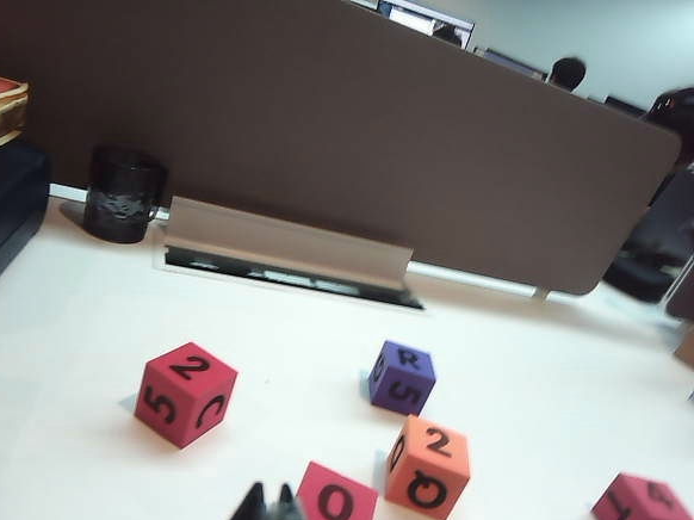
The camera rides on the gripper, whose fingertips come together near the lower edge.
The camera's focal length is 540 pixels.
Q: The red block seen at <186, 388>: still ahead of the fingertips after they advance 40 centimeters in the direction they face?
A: no
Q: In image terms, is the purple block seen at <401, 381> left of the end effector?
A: no
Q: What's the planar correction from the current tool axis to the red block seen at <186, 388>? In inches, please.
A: 3.6 inches to the left and 6.8 inches down
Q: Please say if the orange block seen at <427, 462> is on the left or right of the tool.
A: right
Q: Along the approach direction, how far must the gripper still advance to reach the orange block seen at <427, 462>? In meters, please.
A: 0.230 meters
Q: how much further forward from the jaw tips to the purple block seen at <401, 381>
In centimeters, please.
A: 35.0 centimeters
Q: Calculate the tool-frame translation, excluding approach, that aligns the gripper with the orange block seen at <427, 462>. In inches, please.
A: 3.4 inches to the right and 9.2 inches down
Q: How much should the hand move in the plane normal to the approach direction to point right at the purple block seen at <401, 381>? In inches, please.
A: 3.2 inches to the right and 10.0 inches down
